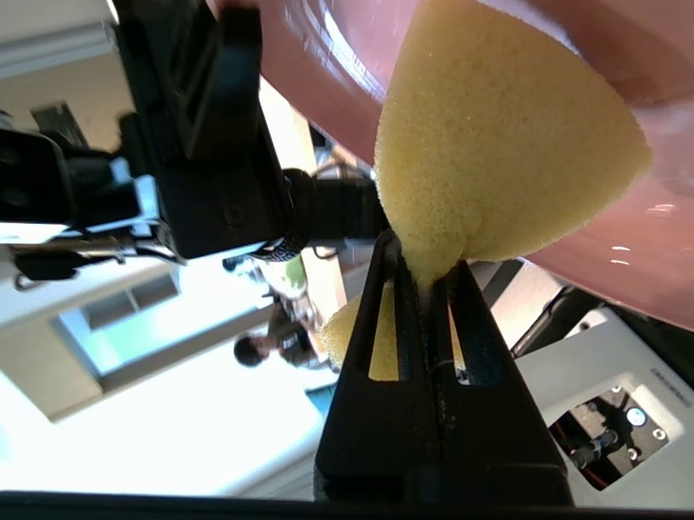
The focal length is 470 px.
Is the spot at (591,310) in front of the spot at (681,448), as seen from the camera? (Y/N)
Answer:
N.
Need depth of the spot at (554,312) from the camera. [mm]
Answer:
493 millimetres.
Work out how far the spot at (260,186) is from the camera's viewpoint. [mm]
Answer:
215 millimetres.
For this image, determine the depth of the spot at (307,318). [mm]
Answer:
1906 millimetres.
Quick one: depth of the spot at (582,373)? [mm]
Answer:
372 millimetres.
What's the distance from my viewpoint to the spot at (199,245)? [mm]
Answer:
206 millimetres.
